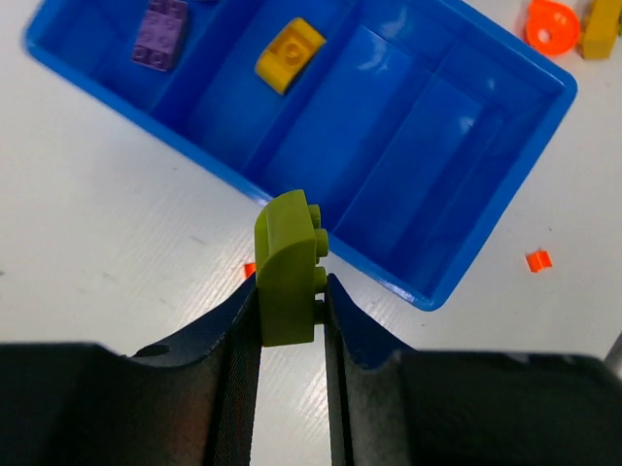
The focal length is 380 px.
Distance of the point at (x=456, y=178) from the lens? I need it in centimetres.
34.7 centimetres
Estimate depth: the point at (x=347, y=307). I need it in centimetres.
10.7 centimetres
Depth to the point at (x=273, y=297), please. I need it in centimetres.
12.7 centimetres
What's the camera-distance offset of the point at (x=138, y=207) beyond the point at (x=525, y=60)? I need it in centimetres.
7.6 centimetres
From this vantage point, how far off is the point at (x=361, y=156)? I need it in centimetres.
34.4 centimetres
